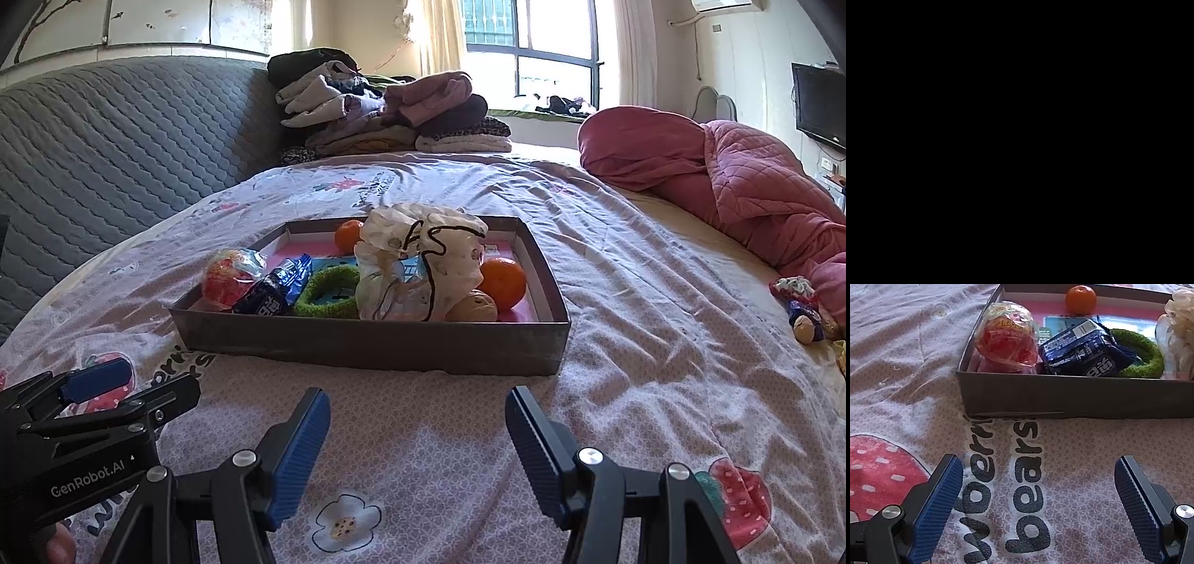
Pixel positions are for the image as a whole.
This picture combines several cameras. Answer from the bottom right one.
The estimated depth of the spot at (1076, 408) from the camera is 0.182 m.
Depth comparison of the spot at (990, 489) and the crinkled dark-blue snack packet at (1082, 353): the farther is the crinkled dark-blue snack packet at (1082, 353).
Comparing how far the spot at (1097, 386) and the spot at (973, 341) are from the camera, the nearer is the spot at (1097, 386).
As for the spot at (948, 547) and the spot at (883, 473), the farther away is the spot at (883, 473).
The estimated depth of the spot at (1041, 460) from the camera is 0.159 m.
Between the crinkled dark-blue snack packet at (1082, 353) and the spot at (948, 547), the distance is 0.148 m.
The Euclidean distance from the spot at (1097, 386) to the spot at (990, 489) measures 0.094 m.
